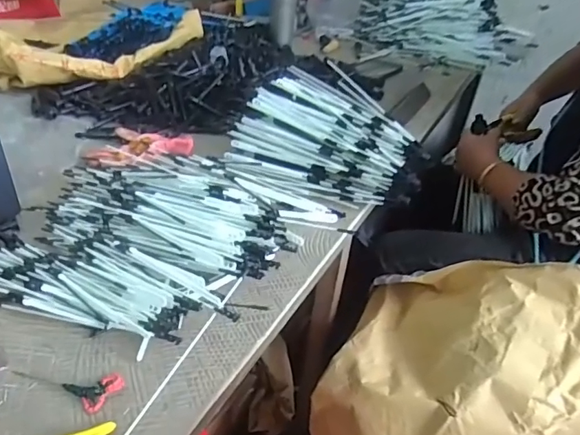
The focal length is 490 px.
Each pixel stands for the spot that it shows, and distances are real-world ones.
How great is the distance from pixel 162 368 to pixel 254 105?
52.2 cm

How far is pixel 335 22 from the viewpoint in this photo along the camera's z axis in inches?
65.60

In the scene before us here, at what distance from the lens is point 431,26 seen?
1.605 m

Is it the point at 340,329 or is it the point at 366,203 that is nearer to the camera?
the point at 366,203

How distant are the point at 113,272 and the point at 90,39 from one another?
878 millimetres

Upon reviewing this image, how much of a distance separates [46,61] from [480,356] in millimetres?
1004

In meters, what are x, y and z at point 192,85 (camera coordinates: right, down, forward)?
(-0.213, -0.277, 1.062)

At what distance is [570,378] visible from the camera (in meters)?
0.675

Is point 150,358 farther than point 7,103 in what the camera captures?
No

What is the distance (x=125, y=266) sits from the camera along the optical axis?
0.557 m

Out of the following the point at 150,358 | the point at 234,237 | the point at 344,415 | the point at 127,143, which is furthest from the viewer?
the point at 127,143

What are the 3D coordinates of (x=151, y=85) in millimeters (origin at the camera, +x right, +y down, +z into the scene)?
(-300, -278, 1053)

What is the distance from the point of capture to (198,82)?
1.069 meters

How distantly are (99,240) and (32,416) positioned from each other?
0.785ft

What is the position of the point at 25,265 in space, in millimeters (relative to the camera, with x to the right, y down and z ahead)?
(-322, 56, 549)

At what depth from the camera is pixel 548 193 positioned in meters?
0.862

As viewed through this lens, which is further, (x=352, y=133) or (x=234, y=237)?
(x=352, y=133)

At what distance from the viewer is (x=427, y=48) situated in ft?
5.033

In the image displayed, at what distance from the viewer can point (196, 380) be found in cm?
47.1

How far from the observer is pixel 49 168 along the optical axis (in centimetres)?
82.1

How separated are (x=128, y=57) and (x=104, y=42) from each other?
8.5 centimetres

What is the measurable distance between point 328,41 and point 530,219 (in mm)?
932

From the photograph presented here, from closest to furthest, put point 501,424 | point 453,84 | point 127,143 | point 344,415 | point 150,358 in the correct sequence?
1. point 150,358
2. point 501,424
3. point 344,415
4. point 127,143
5. point 453,84
